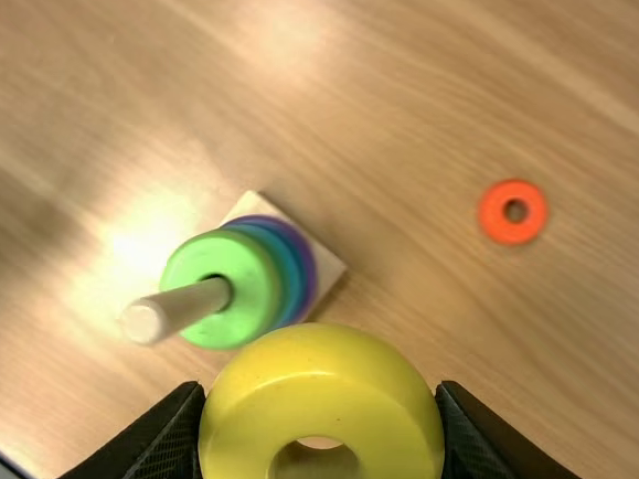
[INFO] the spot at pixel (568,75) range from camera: 29.6 centimeters
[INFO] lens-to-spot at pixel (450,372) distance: 29.8 centimeters
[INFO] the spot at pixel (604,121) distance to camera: 29.5 centimeters
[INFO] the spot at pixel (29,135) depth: 31.3 centimeters
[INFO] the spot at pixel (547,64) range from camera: 29.7 centimeters
